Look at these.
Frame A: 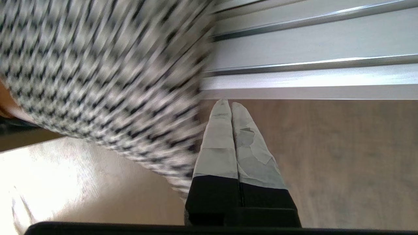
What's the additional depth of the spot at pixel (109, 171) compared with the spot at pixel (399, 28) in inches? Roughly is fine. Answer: approx. 16 inches
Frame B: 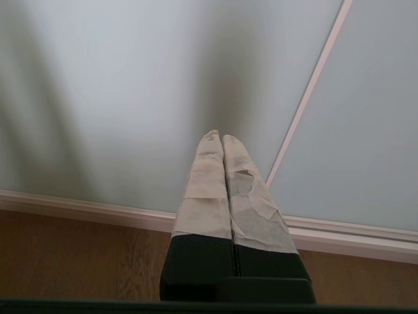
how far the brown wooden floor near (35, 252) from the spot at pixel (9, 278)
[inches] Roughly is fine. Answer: approx. 3 inches
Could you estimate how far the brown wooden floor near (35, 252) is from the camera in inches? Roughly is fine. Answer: approx. 28 inches
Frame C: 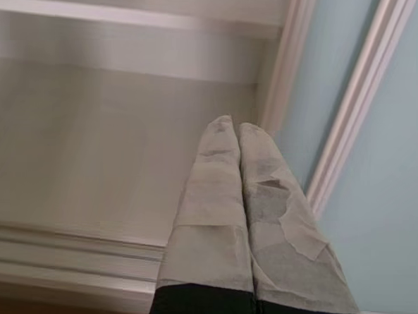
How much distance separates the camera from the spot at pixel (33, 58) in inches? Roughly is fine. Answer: approx. 41 inches
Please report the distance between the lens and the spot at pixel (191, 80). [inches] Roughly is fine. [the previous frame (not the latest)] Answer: approx. 19 inches
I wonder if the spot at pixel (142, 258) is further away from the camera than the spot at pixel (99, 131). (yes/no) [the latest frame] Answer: no
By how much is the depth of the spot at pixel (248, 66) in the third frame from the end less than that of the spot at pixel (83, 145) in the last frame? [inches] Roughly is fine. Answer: 26 inches
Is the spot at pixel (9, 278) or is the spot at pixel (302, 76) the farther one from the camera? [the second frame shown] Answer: the spot at pixel (9, 278)
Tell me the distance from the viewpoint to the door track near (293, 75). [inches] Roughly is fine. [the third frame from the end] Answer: approx. 9 inches
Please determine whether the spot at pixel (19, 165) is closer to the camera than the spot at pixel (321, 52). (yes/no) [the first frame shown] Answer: no
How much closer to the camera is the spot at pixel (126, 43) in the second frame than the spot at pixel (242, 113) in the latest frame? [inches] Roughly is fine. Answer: 22 inches
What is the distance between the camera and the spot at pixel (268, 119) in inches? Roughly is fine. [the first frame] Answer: approx. 12 inches
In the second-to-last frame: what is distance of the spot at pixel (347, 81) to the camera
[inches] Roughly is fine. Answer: approx. 18 inches
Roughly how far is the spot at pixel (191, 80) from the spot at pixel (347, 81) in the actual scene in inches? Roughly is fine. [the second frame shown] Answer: approx. 10 inches
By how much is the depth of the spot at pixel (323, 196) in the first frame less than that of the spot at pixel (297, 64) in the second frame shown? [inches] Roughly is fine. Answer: 6 inches
